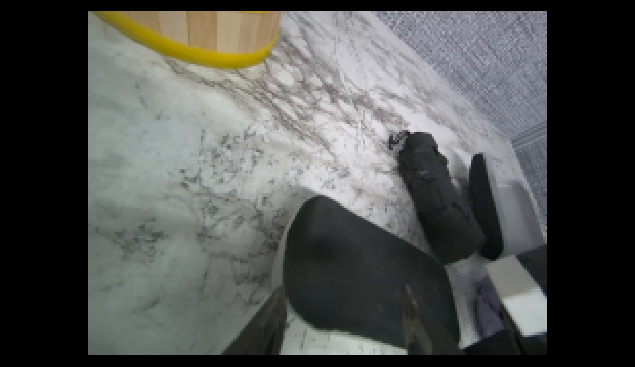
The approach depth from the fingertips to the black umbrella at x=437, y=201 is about 13 cm.
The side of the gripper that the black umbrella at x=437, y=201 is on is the right.
